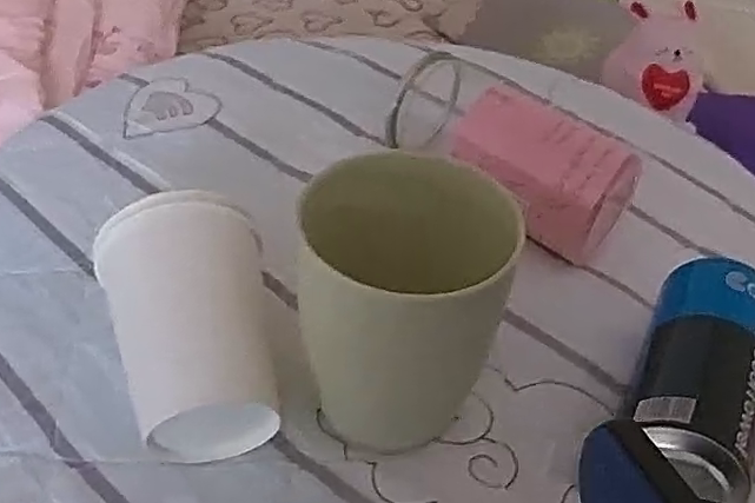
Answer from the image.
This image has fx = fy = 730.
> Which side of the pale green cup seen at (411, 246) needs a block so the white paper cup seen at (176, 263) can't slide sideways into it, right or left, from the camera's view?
Left
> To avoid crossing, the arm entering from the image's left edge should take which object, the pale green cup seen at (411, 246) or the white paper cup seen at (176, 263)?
The white paper cup
